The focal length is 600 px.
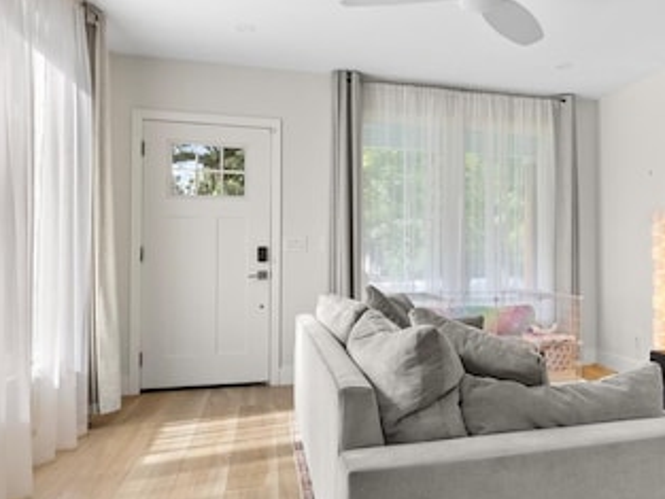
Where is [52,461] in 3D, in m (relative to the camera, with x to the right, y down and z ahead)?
(-1.36, 1.08, 3.42)

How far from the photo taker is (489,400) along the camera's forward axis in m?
1.64

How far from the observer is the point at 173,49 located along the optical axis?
16.1 feet

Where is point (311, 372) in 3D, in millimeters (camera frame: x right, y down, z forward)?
(-69, 521, 2614)

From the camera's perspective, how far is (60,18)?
3708 mm

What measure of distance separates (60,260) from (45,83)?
928mm

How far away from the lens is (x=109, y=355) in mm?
4379

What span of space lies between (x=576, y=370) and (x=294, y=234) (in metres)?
2.61

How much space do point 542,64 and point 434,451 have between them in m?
3.95

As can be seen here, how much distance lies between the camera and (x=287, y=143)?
5206 mm

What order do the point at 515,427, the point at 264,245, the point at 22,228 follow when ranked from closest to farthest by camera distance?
1. the point at 515,427
2. the point at 22,228
3. the point at 264,245

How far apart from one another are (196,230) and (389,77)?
6.65 ft

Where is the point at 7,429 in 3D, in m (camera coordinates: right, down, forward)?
(-1.30, 0.75, 2.85)

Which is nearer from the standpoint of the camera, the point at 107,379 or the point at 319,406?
the point at 319,406

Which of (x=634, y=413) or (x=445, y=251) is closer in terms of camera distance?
(x=634, y=413)

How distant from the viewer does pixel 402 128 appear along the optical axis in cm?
523

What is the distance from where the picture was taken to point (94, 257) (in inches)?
170

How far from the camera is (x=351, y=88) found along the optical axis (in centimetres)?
510

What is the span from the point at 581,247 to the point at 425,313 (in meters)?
3.86

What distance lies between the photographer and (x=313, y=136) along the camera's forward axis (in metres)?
5.22

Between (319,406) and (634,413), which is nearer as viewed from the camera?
(634,413)

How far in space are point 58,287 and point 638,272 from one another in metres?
4.23

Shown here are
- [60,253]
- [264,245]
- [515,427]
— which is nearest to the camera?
[515,427]
